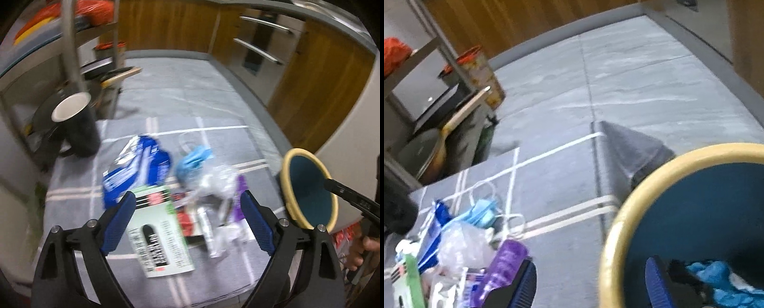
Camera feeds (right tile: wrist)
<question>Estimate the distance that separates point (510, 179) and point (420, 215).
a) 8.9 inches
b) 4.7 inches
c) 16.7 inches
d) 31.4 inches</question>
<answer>a</answer>
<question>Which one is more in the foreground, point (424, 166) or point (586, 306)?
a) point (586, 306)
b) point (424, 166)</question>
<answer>a</answer>
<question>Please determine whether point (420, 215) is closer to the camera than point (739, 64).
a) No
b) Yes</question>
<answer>b</answer>
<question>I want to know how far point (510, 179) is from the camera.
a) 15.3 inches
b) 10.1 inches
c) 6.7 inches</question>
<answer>a</answer>
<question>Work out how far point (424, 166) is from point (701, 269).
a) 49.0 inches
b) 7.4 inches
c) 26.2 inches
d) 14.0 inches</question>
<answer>c</answer>
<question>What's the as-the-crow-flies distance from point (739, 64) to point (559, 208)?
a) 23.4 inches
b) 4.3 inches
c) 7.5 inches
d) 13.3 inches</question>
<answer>a</answer>
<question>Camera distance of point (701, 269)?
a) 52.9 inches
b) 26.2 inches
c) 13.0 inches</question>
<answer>c</answer>
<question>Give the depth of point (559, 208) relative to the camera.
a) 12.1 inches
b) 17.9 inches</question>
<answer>a</answer>
